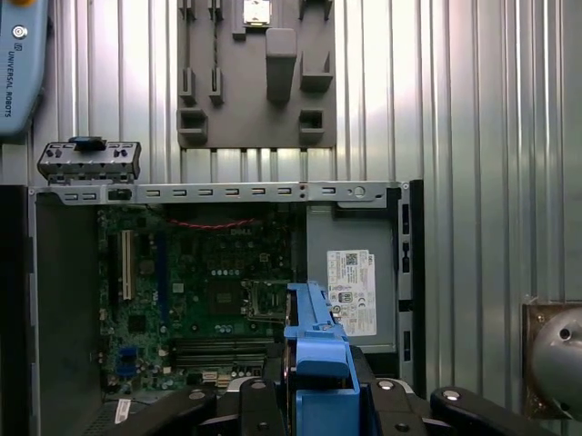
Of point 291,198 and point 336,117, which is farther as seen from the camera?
point 336,117

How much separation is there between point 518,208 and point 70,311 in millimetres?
566

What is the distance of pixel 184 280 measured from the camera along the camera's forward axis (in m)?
0.456

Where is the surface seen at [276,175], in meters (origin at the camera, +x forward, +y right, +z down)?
(0.476, -0.019, -0.062)

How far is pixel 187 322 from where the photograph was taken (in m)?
0.456

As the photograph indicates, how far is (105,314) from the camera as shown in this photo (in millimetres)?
449

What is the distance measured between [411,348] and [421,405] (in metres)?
0.221

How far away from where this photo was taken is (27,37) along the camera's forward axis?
1.412 ft

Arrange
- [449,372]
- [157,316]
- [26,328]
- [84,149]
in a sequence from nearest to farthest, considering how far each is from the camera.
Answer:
[26,328] < [84,149] < [157,316] < [449,372]

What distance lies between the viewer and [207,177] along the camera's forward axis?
0.470 meters

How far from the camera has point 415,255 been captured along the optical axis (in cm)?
31.2

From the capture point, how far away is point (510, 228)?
48.9cm

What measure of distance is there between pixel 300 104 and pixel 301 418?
0.418 m

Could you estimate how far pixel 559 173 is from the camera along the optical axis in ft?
1.617

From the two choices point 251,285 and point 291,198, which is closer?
point 291,198

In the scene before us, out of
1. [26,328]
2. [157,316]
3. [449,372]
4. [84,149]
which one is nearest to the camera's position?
[26,328]

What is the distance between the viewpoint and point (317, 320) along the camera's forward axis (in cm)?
16.3

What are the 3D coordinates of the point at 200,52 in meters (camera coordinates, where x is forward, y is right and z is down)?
(0.463, -0.117, -0.222)

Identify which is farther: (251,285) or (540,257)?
(540,257)

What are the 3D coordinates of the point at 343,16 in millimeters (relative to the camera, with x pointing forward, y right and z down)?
(480, 70, -278)

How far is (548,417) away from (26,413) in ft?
1.999

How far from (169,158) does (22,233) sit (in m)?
0.206

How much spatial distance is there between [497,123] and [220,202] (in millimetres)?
408
